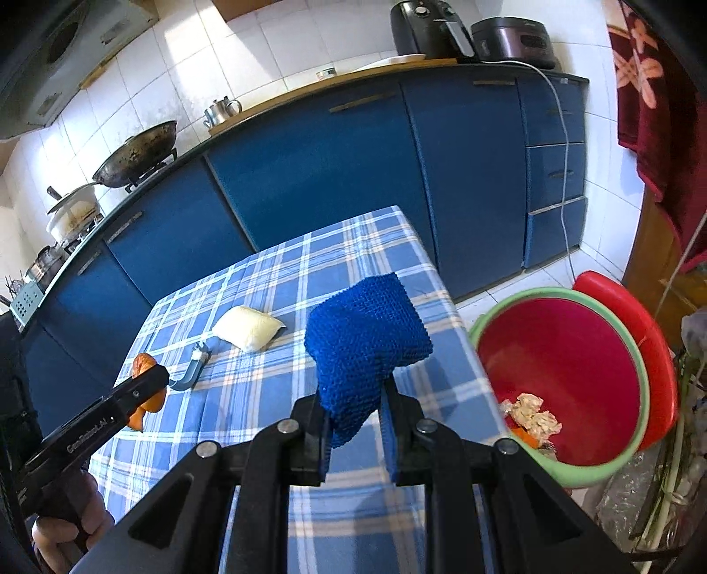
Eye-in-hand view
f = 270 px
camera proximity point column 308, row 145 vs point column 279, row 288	Point column 279, row 288
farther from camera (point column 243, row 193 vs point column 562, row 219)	Point column 562, row 219
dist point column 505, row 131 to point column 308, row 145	550 mm
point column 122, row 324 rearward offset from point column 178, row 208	124 mm
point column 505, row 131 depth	558 mm
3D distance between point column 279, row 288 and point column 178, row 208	409 mm
